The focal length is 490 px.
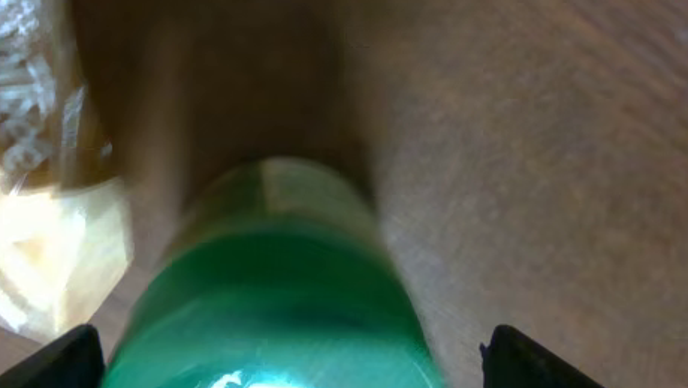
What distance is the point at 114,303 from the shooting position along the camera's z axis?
0.539 feet

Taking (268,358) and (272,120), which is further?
(272,120)

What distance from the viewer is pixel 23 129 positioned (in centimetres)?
12.2

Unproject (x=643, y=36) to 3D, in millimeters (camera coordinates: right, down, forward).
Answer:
(92, -49, 159)

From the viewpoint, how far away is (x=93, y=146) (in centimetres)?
13.4

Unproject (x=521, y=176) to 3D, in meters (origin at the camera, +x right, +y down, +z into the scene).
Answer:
(0.058, -0.006, 0.168)

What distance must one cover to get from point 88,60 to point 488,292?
15.5cm

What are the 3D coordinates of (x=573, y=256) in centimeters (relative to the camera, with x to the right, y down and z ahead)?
(7.9, 2.2, 18.0)

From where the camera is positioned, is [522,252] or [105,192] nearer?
[105,192]

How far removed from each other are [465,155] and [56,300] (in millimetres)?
135

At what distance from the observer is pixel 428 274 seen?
6.91 inches

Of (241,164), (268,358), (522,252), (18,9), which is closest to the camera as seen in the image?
(268,358)

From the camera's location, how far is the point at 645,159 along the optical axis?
0.565 feet

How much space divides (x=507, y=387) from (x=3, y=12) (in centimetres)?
14.7

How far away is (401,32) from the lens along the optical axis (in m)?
0.149

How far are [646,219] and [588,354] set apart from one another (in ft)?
0.180

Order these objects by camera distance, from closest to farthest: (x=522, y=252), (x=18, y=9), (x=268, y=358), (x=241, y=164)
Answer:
(x=268, y=358)
(x=18, y=9)
(x=241, y=164)
(x=522, y=252)

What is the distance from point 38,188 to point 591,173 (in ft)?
0.567

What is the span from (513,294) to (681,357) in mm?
73

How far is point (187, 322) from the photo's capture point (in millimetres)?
73

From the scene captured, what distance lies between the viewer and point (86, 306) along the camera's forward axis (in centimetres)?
13.7

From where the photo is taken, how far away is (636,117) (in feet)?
0.548

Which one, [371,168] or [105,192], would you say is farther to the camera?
[371,168]
